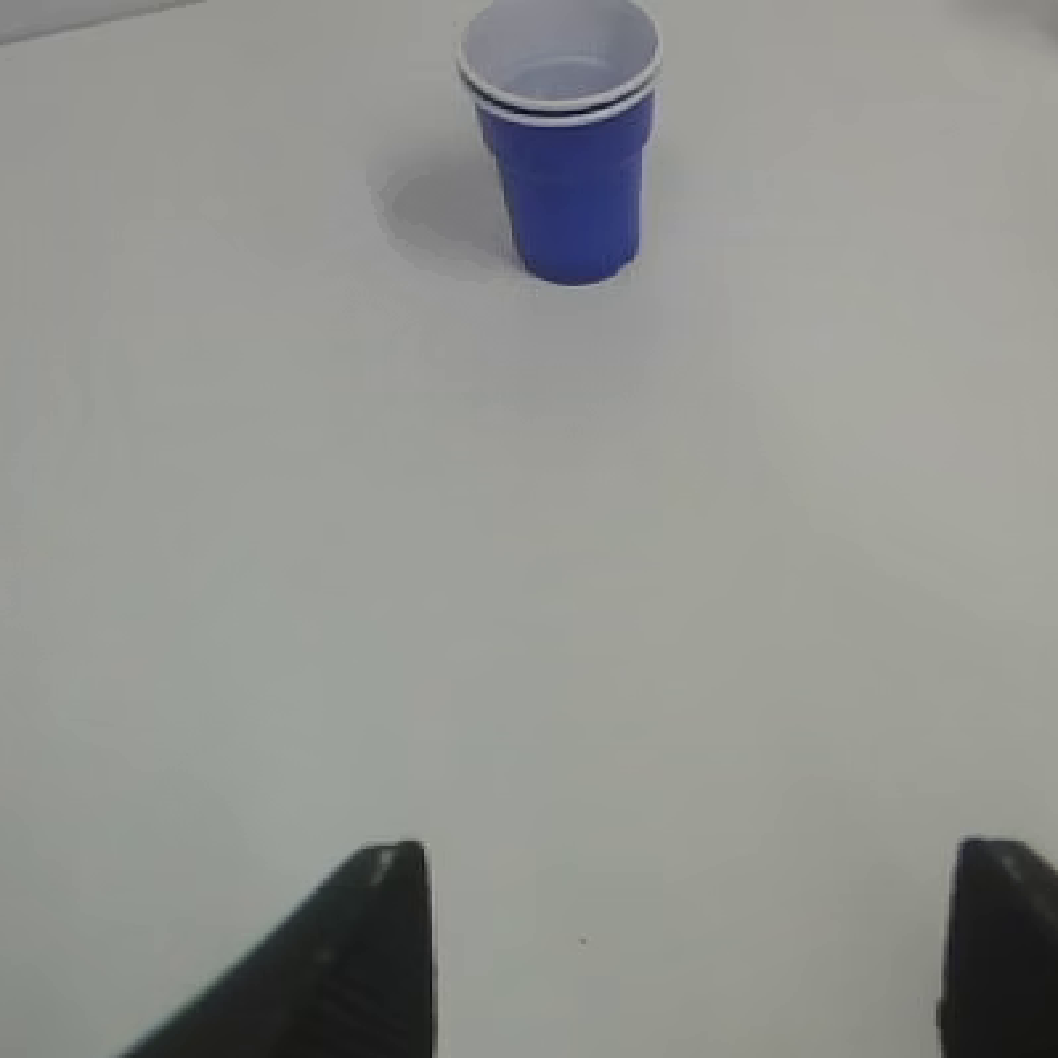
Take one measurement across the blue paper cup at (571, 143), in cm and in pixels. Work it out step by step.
True size ≈ 5.6 cm
Opposite edges: (486, 143), (645, 143)
Size in pixels = 645 - 486 = 159 px
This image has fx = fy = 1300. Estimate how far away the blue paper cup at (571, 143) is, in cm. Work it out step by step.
Depth = focal length * true size / size in pixels = 1300 * 5.6 / 159 = 45.8 cm
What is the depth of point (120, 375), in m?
0.489
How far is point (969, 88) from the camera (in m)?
0.578
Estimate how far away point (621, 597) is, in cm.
42.6
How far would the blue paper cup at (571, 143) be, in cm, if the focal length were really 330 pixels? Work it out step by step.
Depth = focal length * true size / size in pixels = 330 * 5.6 / 159 = 11.6 cm
